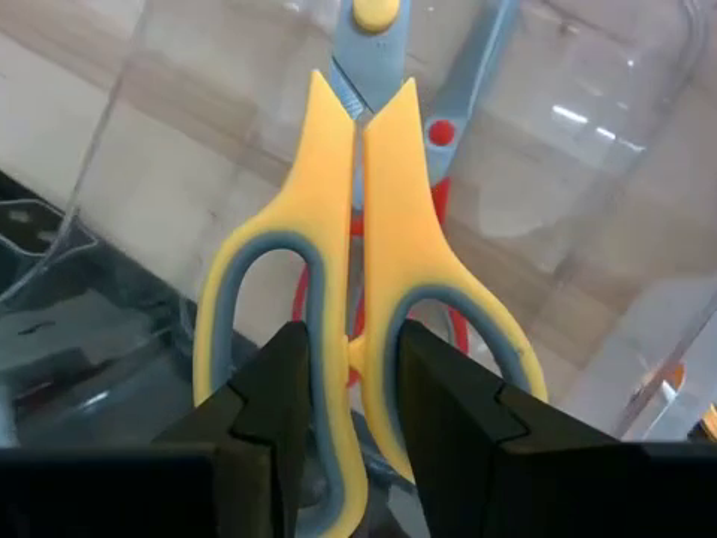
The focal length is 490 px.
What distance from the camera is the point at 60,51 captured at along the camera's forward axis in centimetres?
23.1

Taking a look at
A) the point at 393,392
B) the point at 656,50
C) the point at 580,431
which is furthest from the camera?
the point at 656,50

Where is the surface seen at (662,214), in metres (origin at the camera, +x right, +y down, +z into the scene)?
(0.116, -0.021, 0.196)

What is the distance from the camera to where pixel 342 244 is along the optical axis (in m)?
0.10

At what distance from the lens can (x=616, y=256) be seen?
0.20 metres

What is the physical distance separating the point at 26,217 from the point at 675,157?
0.27m

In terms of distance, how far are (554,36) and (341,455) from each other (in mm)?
178

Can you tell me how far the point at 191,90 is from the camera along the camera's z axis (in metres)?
0.22

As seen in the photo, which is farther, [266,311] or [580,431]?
[266,311]

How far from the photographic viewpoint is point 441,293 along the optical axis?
104 millimetres

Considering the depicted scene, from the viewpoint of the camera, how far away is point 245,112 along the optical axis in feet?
0.72

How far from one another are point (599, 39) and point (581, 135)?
3.6 cm

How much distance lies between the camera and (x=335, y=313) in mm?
101

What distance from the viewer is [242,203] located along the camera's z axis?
224 mm

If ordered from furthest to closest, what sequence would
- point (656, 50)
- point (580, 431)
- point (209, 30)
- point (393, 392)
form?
point (209, 30) → point (656, 50) → point (393, 392) → point (580, 431)

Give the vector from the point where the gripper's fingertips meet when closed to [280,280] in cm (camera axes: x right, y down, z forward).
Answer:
(-3.7, -1.3, 11.5)

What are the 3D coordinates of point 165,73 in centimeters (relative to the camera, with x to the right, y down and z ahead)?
(-9.2, -9.3, 22.3)

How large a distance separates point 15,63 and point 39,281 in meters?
0.13

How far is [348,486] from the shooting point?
103mm

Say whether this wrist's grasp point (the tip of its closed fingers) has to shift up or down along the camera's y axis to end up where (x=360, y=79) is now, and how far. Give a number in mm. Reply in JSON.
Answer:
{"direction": "up", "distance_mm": 59}

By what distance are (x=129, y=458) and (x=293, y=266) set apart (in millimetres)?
190

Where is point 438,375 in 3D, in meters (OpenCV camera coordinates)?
(0.012, 0.017, 0.079)

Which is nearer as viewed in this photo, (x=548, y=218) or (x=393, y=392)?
(x=393, y=392)

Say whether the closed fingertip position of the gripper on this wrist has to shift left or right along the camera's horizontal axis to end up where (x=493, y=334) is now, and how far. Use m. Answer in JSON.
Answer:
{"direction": "right", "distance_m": 0.028}

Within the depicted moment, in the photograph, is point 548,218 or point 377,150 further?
point 548,218

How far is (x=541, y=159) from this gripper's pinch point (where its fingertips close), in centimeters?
13.2
